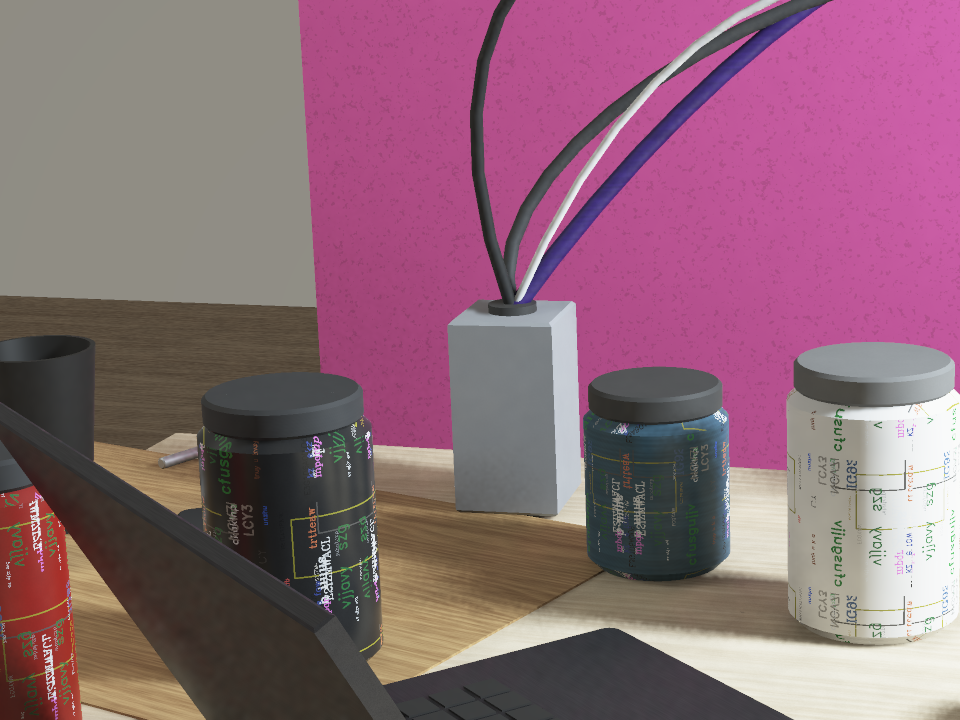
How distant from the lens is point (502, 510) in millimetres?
1268

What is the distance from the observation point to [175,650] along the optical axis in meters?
0.867

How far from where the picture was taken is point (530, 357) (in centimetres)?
124.0

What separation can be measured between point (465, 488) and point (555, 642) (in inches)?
9.95

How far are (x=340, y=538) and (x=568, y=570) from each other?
20.0 cm

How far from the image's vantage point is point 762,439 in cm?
163.1

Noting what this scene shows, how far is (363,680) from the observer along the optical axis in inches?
23.80

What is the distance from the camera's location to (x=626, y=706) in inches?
37.37

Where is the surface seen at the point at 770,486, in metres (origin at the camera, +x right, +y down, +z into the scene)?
(0.183, 0.080, 1.307)

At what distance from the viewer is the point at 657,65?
5.214ft

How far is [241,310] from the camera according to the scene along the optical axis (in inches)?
245.06

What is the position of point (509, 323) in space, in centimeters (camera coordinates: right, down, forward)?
(1.8, -2.2, 124.0)

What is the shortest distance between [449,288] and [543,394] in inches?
18.13

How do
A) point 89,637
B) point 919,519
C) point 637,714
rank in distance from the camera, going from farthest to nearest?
1. point 89,637
2. point 919,519
3. point 637,714

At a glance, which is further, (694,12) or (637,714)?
(694,12)

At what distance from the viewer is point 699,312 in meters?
1.624

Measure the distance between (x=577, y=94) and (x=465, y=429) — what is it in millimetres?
442

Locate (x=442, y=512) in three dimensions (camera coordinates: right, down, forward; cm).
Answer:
(-2.3, 9.4, 127.9)

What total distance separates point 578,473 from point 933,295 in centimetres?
39.0

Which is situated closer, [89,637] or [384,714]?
[384,714]

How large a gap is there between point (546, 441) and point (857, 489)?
0.896 feet

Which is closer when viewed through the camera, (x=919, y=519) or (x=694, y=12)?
(x=919, y=519)

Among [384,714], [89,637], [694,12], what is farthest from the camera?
[694,12]
